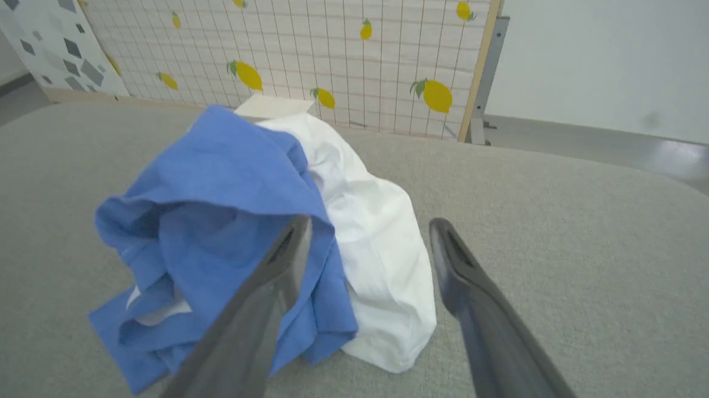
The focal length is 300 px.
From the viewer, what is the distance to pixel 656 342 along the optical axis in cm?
20.1

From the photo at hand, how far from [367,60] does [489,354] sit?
84.9 cm

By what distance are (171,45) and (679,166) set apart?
5.477ft

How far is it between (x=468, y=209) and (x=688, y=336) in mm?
185

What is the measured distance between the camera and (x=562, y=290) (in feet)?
0.743

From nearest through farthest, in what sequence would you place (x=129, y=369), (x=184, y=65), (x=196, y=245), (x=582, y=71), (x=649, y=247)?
1. (x=196, y=245)
2. (x=129, y=369)
3. (x=649, y=247)
4. (x=582, y=71)
5. (x=184, y=65)

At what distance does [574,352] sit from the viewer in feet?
0.640

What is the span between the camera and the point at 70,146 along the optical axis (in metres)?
0.391

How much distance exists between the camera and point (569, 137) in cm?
96.2

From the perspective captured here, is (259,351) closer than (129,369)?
Yes

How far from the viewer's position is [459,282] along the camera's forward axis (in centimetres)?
7.8

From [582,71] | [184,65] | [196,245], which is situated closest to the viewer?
[196,245]

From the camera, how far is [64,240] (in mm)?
270

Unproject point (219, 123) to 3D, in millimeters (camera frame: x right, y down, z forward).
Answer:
(-78, -44, 172)

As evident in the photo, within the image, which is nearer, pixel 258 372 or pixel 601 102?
pixel 258 372

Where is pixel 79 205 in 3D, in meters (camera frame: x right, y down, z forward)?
(-0.283, 0.007, 0.302)

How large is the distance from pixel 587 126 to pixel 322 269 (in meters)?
1.088

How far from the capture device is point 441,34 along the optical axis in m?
0.711

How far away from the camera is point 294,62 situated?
86.9 centimetres

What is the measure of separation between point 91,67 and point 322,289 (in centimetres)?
145.1

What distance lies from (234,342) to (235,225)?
0.109 metres

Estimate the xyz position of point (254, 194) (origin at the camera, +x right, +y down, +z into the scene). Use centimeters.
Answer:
(-5.1, -0.2, 15.4)

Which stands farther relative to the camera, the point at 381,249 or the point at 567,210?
the point at 567,210
